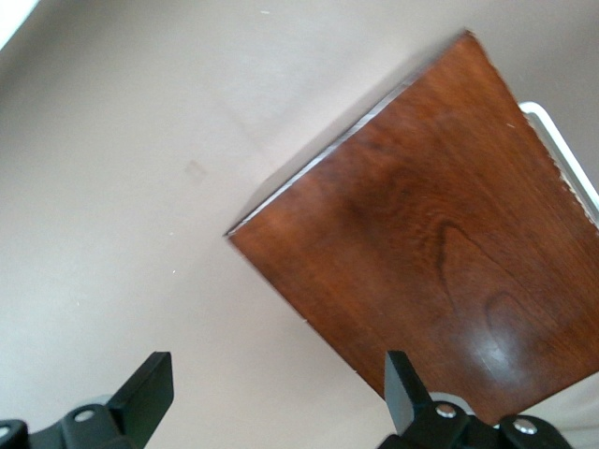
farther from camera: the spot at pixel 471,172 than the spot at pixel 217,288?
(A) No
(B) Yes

(A)

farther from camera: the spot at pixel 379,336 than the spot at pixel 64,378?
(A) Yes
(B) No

(B)

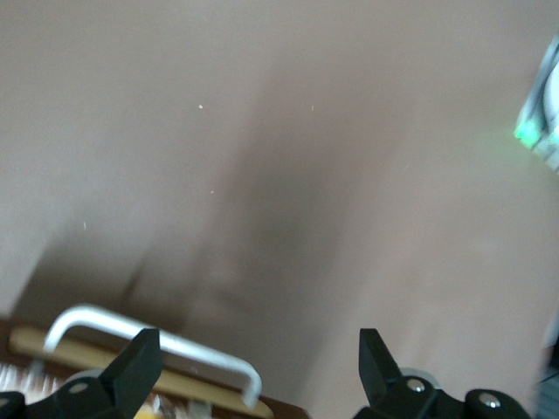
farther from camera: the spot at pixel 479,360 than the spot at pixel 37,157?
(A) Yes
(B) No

(A)

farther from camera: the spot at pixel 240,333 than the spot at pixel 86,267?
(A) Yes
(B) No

(A)

